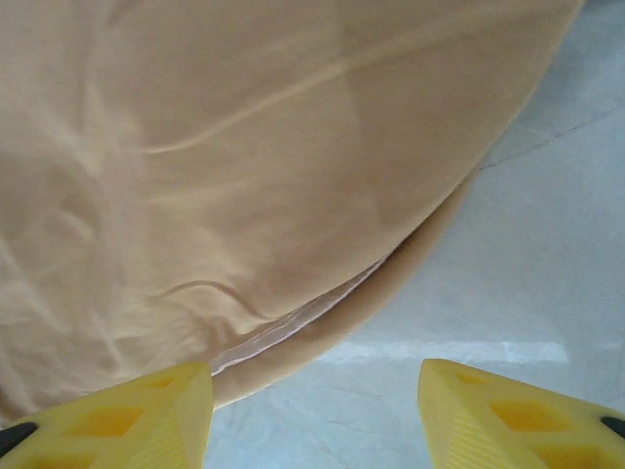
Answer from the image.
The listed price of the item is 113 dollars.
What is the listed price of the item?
The listed price of the item is 113 dollars.

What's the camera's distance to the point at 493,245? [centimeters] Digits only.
10.8

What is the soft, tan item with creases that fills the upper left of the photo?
A piece of tan fabric

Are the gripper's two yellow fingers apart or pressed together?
Apart

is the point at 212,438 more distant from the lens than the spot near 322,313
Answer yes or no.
Yes

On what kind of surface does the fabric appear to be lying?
The fabric is lying on a pale, smooth surface with a light sheen.

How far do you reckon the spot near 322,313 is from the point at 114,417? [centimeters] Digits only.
7.8

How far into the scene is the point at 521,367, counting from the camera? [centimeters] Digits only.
11.5

